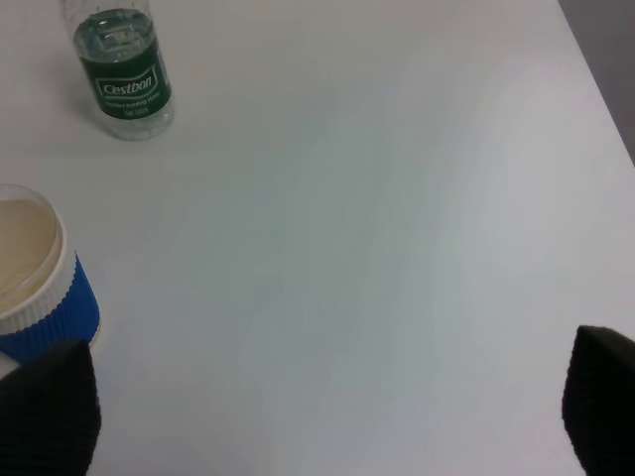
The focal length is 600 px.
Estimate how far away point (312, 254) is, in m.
0.399
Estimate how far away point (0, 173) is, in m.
0.421
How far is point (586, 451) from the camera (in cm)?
10.8
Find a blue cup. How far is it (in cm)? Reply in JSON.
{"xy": [40, 288], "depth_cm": 28.7}
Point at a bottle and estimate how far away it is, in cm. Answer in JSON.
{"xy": [124, 72], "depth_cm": 41.3}
